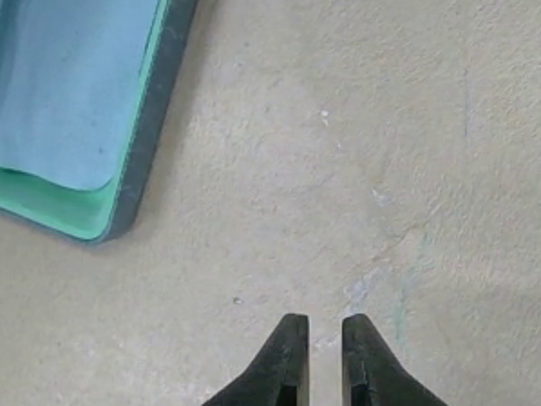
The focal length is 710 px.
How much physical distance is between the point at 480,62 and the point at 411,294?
0.07 m

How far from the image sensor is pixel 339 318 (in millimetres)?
205

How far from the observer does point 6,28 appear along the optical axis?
0.698ft

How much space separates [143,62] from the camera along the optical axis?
0.665 ft

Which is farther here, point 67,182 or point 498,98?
point 67,182

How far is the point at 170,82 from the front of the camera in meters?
0.21

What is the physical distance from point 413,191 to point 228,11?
2.89 inches

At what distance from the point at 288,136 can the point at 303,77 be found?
1.7 centimetres

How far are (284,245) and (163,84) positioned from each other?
0.06 meters

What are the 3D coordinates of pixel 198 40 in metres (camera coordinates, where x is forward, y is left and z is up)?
(0.212, 0.021, 0.047)

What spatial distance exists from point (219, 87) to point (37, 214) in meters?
0.07

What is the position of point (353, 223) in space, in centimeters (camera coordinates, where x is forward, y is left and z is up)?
(20.2, -2.4, -0.6)

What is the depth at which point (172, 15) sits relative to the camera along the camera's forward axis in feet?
0.65

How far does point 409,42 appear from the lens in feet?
0.64

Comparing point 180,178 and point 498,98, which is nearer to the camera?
point 498,98

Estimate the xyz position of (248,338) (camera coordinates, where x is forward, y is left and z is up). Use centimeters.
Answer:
(21.4, 0.6, -4.1)

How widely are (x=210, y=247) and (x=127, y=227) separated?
2.6 cm

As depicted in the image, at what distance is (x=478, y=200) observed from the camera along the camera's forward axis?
191 millimetres

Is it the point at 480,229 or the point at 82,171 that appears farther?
the point at 82,171

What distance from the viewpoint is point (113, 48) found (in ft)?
0.69

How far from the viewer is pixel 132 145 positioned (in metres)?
0.20
